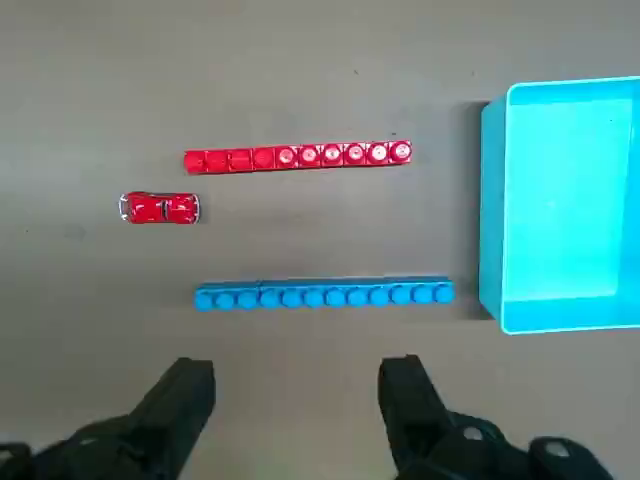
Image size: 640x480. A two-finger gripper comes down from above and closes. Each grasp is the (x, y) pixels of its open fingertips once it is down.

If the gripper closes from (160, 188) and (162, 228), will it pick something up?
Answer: Yes

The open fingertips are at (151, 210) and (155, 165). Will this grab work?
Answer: No

